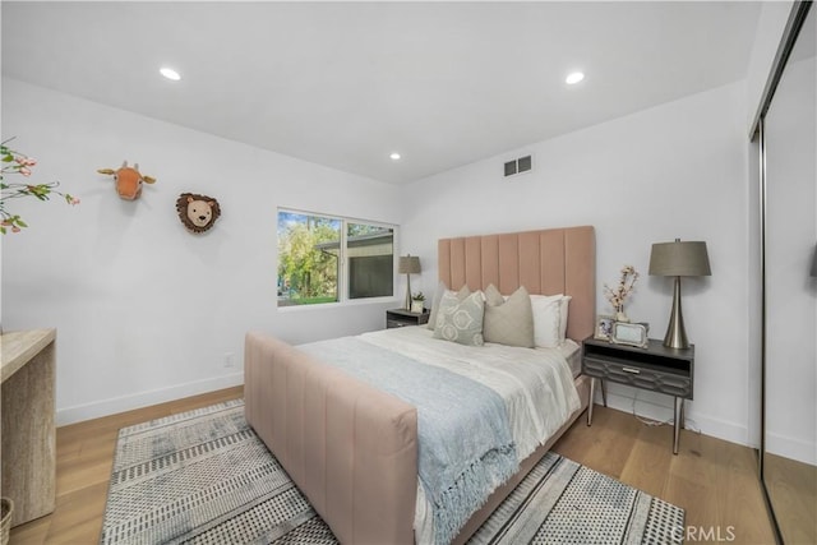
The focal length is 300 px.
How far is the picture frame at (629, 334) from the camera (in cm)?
226.4
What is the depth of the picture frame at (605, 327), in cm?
242.8
